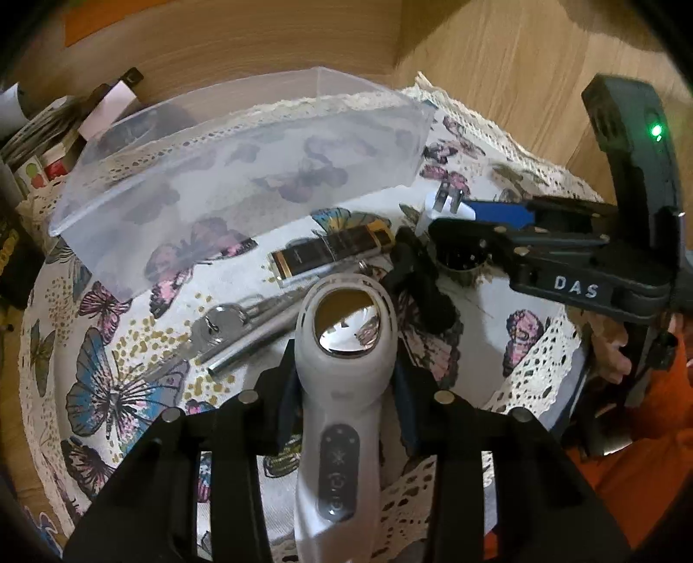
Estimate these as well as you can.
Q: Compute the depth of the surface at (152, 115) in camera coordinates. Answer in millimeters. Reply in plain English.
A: The depth is 160 mm.
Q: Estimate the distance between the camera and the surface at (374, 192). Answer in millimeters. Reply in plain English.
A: I'd estimate 209 mm.
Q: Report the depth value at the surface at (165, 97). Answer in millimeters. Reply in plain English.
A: The surface at (165, 97) sits about 225 mm away.
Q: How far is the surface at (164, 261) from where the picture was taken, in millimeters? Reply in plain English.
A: 131 mm from the camera.
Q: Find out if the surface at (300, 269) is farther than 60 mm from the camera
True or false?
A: True.
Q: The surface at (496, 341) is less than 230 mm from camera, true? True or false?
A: True.
